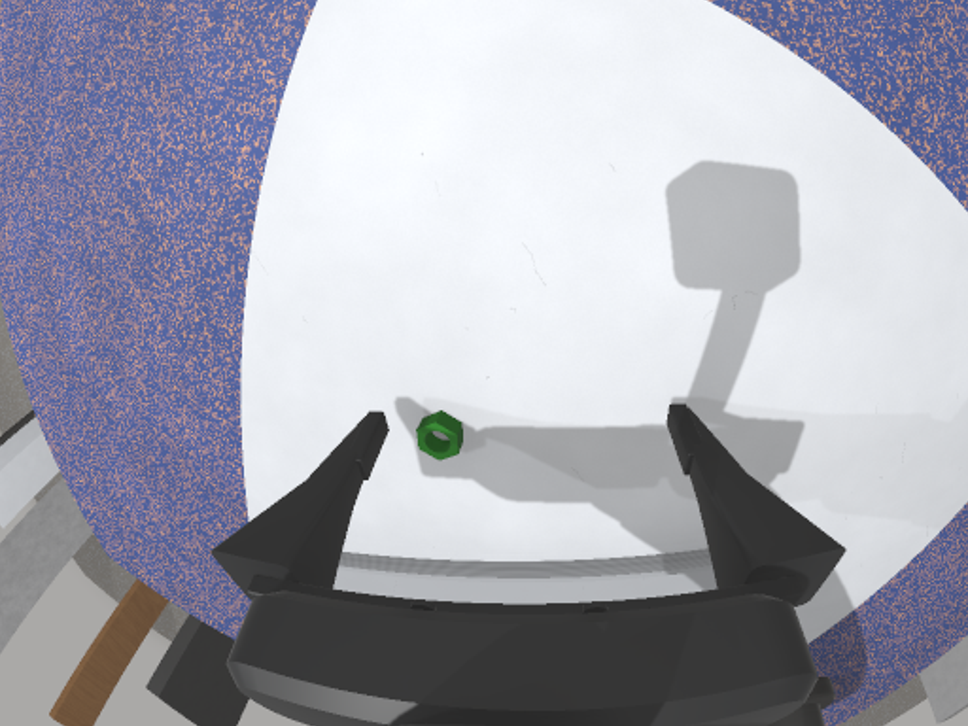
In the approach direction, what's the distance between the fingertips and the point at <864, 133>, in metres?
Something like 0.007 metres.

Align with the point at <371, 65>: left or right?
Hmm, left.

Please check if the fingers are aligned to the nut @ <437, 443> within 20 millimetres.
No

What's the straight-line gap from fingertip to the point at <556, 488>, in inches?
roughly 1.7 inches

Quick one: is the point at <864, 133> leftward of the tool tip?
No

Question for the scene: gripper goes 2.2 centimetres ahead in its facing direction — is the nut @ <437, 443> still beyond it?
No

